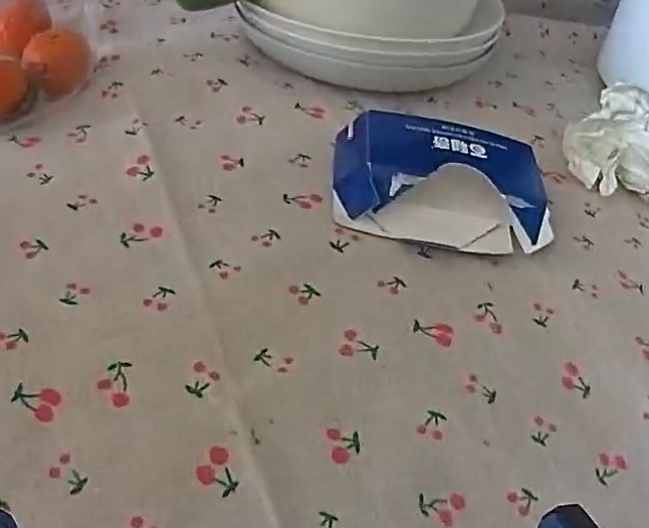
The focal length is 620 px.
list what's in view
A torn blue and white box, stacked white dishes, orange fruit in a clear bag, a crumpled white wad and part of a white object on a cherry-print cloth.
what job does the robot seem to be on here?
It looks like it may be tidying up a table, though nothing is being held yet.
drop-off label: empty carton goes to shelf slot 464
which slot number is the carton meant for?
The carton is meant for slot 464.
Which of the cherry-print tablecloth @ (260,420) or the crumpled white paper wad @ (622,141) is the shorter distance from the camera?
the cherry-print tablecloth
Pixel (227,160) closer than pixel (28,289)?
no
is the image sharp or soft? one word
Soft
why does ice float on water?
Ice is less dense than liquid water, so it floats.
